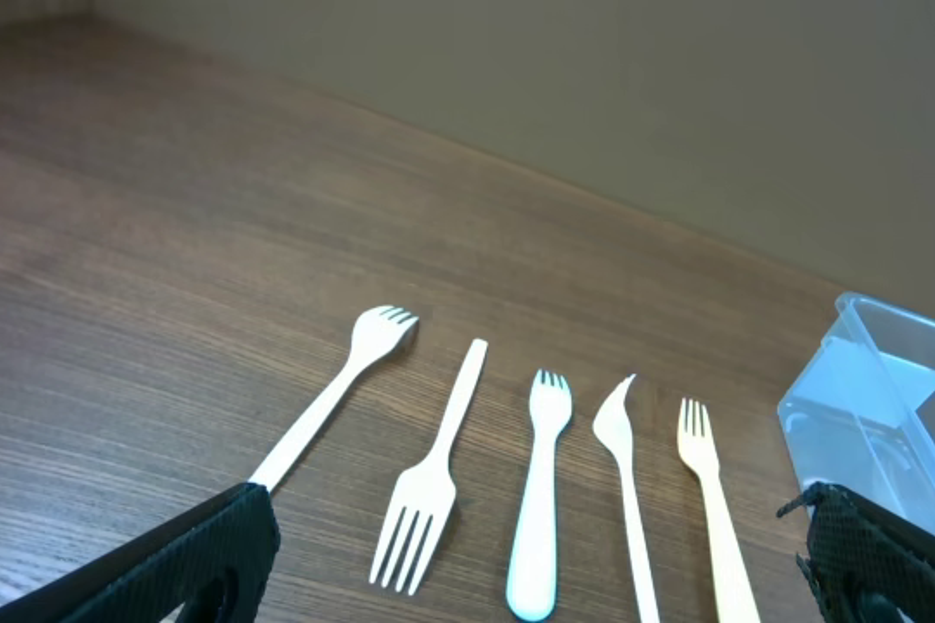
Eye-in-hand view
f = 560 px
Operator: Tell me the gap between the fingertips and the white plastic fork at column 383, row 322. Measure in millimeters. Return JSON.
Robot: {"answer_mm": 260}
